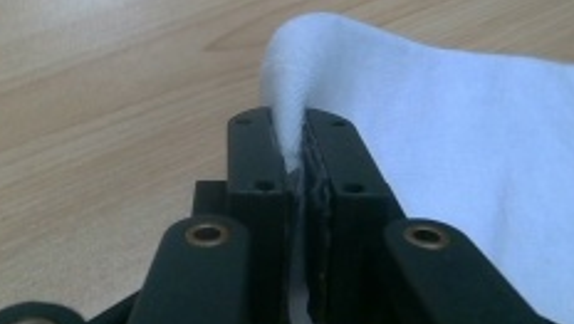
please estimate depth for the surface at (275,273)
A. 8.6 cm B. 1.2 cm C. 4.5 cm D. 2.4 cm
A. 8.6 cm
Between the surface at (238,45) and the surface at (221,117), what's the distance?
2.7 cm
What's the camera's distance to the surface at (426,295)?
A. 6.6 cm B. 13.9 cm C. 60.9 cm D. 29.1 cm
A. 6.6 cm
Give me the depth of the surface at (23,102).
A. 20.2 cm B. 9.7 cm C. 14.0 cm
C. 14.0 cm
